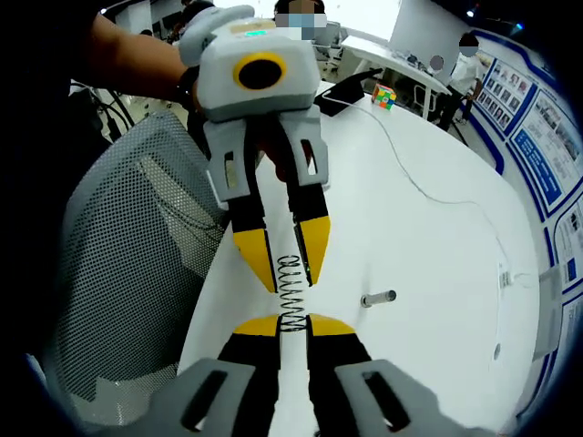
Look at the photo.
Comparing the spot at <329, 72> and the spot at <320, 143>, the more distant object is the spot at <329, 72>.
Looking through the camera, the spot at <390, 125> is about 40.2 cm away.
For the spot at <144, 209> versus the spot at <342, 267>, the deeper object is the spot at <342, 267>.
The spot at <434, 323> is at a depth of 19.8 cm.
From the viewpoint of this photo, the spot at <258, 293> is 20.6 cm away.
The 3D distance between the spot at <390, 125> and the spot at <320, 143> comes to 41.1 cm.
